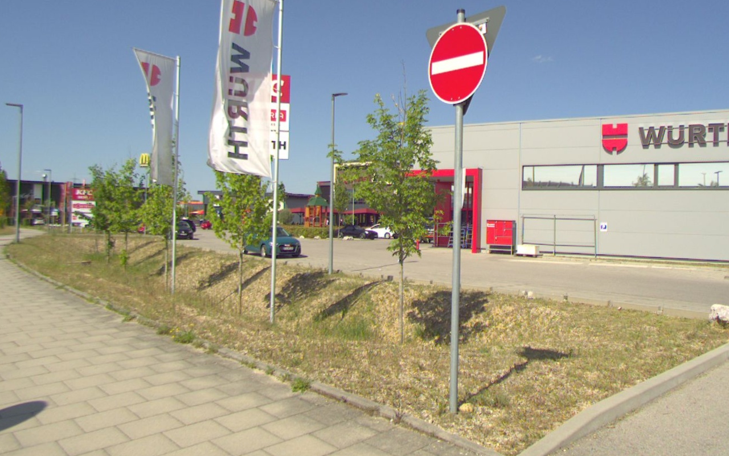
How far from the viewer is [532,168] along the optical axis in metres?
28.3

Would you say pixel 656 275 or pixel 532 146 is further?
pixel 532 146

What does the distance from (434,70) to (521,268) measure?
1753 cm

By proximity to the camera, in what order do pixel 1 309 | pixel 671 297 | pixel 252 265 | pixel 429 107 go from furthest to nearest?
pixel 252 265
pixel 671 297
pixel 429 107
pixel 1 309

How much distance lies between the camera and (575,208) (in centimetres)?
2707

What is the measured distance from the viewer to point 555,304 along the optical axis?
12.0 meters

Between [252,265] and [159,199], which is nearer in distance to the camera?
[159,199]

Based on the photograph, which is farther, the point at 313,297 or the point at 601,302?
the point at 313,297

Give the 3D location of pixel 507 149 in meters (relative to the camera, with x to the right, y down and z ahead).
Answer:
(7.46, -3.97, 28.87)

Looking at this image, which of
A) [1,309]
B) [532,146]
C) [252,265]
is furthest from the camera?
[532,146]

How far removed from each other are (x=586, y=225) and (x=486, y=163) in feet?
19.9

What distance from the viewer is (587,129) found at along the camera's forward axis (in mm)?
26686

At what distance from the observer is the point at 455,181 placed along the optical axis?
116 ft

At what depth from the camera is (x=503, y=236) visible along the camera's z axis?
93.2 feet

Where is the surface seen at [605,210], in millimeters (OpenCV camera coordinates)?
(11586, -788, 26308)

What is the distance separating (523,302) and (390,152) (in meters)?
4.91

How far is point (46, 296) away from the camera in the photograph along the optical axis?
10061 mm

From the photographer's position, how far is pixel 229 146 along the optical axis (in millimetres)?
12737

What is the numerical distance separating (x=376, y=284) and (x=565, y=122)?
15.7 metres

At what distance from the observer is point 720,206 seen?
23.7m

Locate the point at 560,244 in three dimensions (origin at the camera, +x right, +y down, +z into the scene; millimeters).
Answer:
(9749, 812, 27478)

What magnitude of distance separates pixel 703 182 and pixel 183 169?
876 inches

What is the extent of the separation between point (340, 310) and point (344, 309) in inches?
9.3
